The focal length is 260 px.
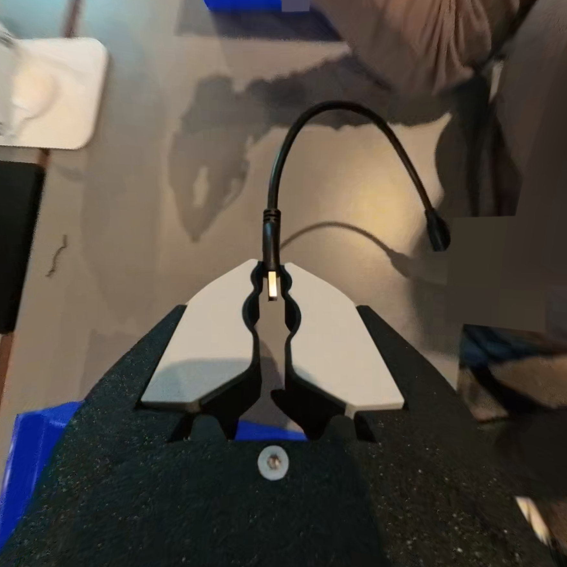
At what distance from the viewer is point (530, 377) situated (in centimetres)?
92.2

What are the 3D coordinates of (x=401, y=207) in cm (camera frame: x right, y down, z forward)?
(13.8, -9.0, 31.3)

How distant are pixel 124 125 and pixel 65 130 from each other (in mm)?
92

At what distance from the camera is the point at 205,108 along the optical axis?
0.351 meters

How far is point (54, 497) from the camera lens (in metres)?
0.045

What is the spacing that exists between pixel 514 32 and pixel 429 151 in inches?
4.30

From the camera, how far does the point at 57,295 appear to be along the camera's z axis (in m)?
0.353

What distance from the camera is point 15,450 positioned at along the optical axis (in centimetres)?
23.3

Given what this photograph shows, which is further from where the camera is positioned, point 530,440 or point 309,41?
point 309,41

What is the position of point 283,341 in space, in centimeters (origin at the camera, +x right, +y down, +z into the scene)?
(-0.2, 7.1, 31.6)

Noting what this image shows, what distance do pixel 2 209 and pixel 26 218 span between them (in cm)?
4.7

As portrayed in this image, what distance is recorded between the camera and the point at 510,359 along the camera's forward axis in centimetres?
41.3

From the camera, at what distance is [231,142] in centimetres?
34.3

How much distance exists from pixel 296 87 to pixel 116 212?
0.967 ft

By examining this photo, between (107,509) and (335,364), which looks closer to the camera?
(107,509)

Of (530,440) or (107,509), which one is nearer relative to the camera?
(107,509)

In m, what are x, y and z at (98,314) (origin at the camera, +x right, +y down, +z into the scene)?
(-0.254, 0.043, 0.344)

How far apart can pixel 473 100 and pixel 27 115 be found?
0.609 meters

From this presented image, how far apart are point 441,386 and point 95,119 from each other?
0.510 meters

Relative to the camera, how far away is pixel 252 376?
0.069 meters

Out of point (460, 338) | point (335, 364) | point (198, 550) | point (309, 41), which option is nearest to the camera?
point (198, 550)

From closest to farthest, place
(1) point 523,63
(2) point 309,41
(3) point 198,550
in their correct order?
1. (3) point 198,550
2. (1) point 523,63
3. (2) point 309,41

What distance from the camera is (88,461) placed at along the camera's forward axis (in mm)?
50
